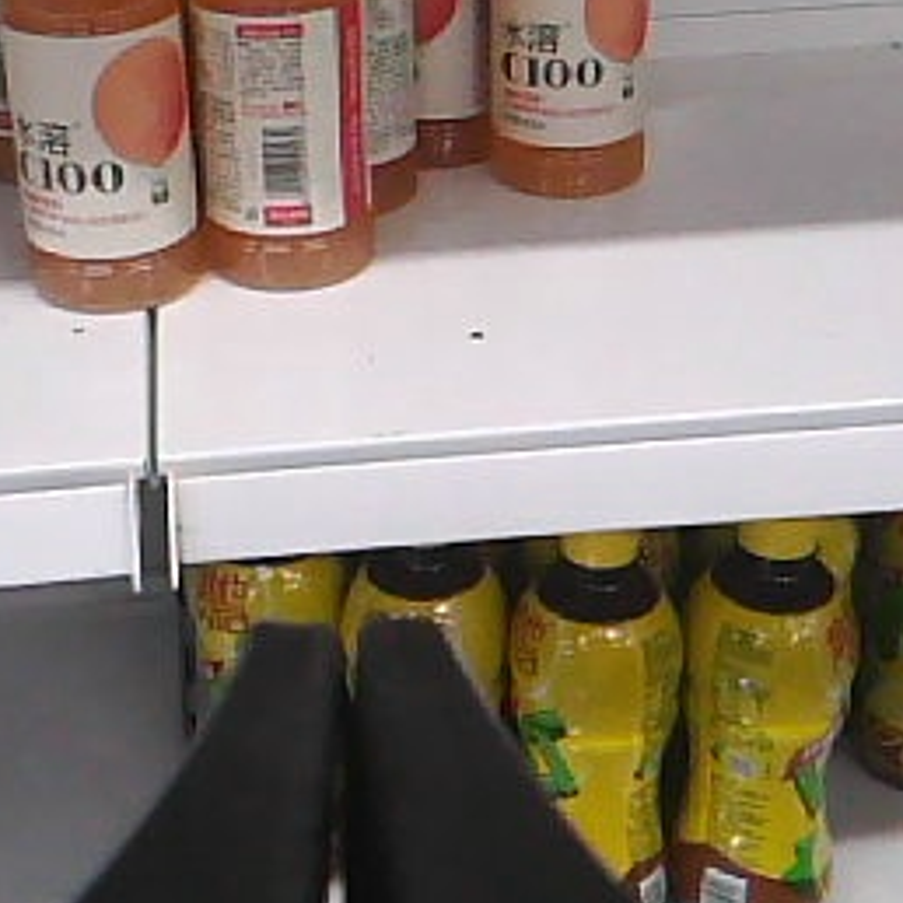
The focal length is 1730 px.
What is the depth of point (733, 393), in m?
0.56
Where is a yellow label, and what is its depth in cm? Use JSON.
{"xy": [764, 677], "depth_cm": 66.4}
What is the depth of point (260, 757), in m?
0.10
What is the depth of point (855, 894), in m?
0.75
